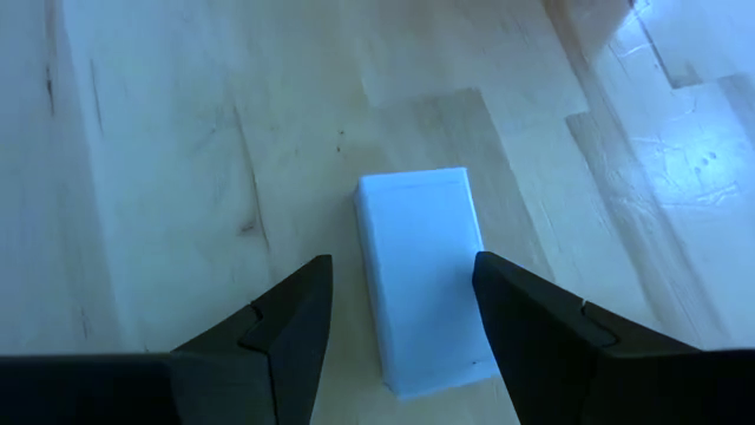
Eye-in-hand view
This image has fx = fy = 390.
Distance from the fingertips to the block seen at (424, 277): 0.5 centimeters.
